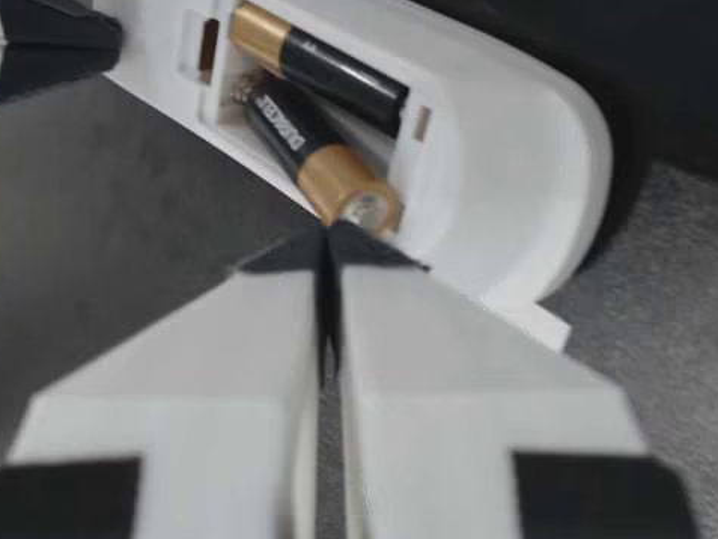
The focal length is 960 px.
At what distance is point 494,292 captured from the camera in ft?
0.607

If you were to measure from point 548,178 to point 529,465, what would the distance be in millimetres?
112

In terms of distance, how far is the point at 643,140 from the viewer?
17.2 cm

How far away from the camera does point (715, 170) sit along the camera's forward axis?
165mm

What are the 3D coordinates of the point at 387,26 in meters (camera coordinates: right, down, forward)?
(0.005, -0.046, 0.182)

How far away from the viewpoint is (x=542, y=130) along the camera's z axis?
6.59 inches

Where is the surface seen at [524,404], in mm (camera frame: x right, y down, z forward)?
(12, 10, 68)

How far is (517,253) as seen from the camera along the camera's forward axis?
0.583 feet

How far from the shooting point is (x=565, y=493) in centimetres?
6.1

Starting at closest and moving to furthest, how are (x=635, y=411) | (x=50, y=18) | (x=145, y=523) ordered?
(x=145, y=523) → (x=635, y=411) → (x=50, y=18)

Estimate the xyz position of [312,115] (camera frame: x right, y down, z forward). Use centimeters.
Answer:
(-1.0, -3.2, 19.8)

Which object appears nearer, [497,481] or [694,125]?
[497,481]

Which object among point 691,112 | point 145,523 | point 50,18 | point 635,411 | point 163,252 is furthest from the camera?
point 163,252

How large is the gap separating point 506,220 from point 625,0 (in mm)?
43

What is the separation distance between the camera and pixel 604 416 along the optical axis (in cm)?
6.7

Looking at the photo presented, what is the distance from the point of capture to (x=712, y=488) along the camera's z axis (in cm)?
17.8

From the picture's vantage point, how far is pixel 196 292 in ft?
0.899

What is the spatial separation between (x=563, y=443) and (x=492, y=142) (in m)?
0.110

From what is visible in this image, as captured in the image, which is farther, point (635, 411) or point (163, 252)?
point (163, 252)

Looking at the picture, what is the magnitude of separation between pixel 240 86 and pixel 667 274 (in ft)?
0.327

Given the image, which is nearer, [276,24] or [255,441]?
[255,441]

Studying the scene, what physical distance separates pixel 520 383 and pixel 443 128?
10.5 centimetres

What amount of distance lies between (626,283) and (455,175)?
3.9 cm
